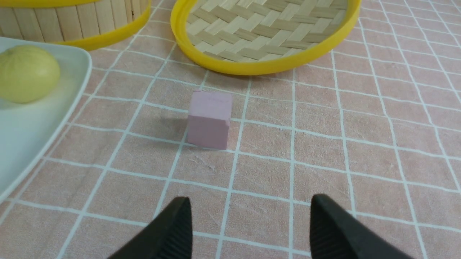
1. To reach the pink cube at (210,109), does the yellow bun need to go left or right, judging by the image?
Right
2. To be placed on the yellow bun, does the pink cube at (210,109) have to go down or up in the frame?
Up
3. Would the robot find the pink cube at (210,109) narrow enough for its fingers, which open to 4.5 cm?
Yes
